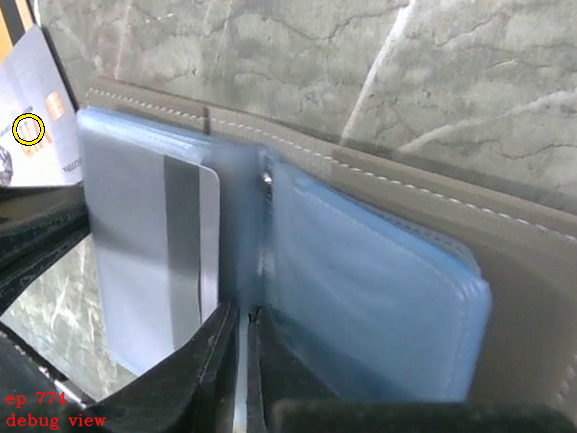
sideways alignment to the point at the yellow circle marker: Left by 3.5 inches
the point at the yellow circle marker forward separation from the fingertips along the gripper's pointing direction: 3.5 inches
